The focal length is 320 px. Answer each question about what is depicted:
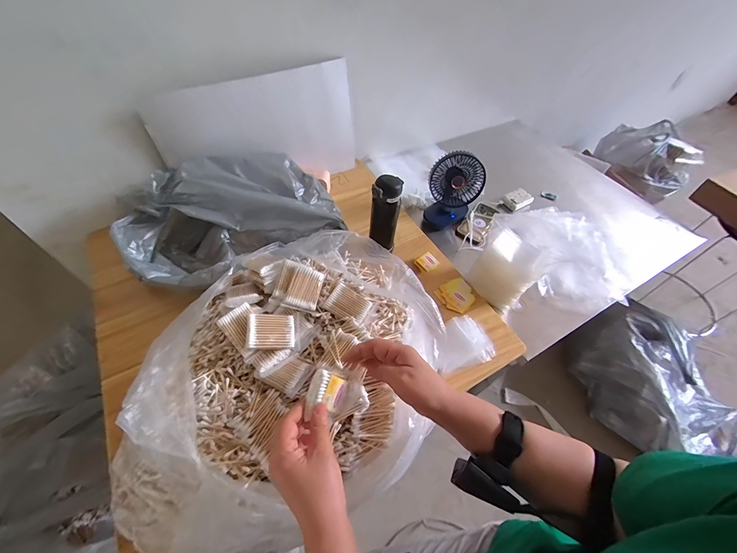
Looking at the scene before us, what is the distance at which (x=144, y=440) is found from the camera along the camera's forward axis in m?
0.351

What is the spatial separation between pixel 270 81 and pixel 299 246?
45.2 centimetres

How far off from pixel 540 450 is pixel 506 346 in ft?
1.113

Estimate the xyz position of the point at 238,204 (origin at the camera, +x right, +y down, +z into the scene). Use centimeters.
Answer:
(-29.1, -16.2, 72.0)

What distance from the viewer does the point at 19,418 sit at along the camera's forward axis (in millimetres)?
822

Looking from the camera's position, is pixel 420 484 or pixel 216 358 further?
pixel 420 484

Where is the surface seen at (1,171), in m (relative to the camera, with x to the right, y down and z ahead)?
(-0.732, -0.209, 0.640)

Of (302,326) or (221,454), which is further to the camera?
(302,326)

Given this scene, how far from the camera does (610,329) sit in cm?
108.8

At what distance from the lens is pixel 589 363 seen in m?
1.136

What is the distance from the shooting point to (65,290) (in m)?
1.316

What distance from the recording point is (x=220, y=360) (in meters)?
0.536

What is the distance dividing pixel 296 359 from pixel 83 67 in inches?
26.64

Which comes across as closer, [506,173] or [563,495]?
[563,495]

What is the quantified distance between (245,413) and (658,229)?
60.51 inches

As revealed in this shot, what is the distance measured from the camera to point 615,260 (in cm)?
143.4

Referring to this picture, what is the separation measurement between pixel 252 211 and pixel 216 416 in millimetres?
439

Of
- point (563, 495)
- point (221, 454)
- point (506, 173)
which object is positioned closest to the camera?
point (563, 495)

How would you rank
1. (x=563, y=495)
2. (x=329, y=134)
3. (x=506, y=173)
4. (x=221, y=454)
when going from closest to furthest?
(x=563, y=495) → (x=221, y=454) → (x=329, y=134) → (x=506, y=173)

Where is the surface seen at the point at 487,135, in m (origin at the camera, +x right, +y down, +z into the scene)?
(0.545, -0.647, 1.472)

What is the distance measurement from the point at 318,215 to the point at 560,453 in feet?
2.026

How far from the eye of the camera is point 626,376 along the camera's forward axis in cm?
102.9

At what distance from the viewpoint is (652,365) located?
3.331 ft
